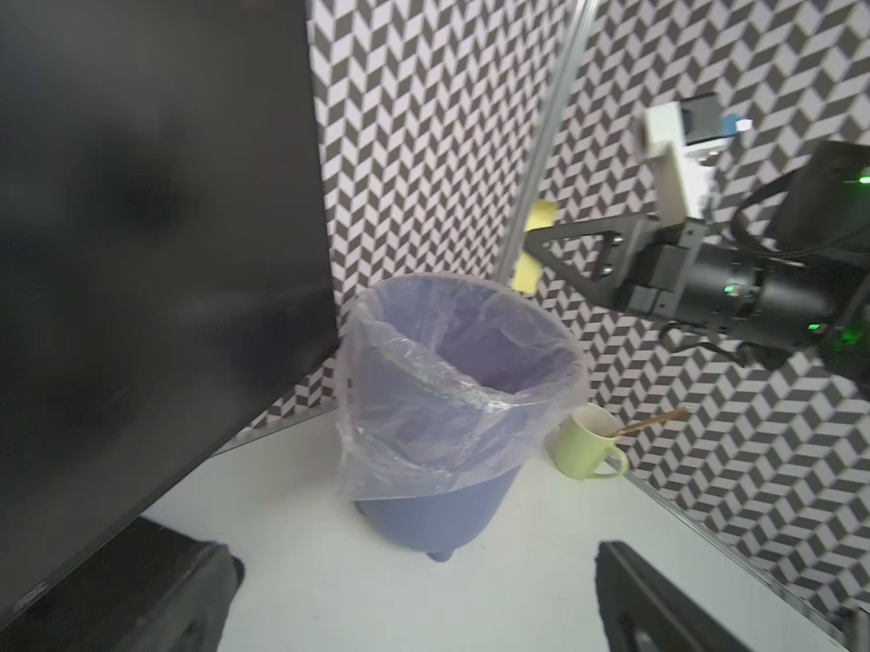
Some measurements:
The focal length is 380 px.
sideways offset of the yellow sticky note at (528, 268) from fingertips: right: 5.0 inches
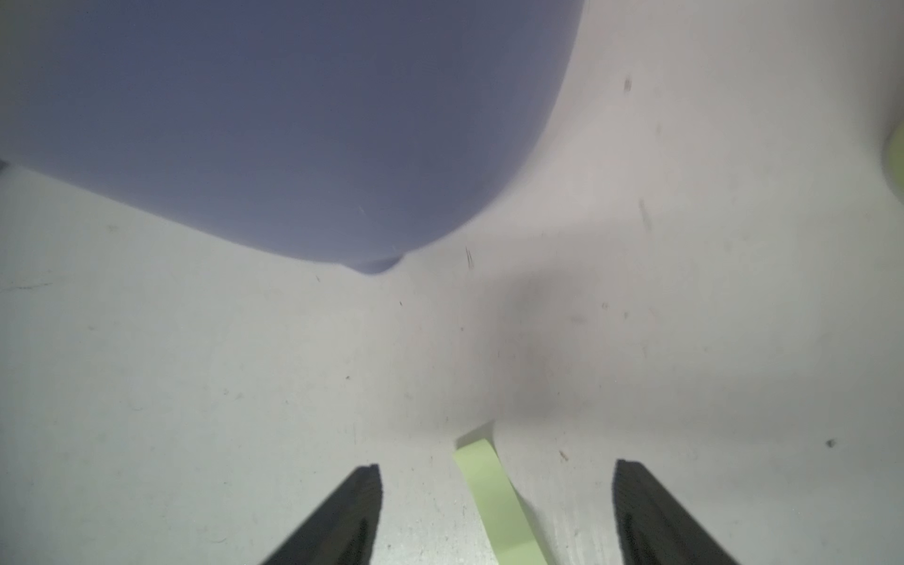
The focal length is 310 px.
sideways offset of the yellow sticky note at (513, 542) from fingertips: right: 0.6 inches
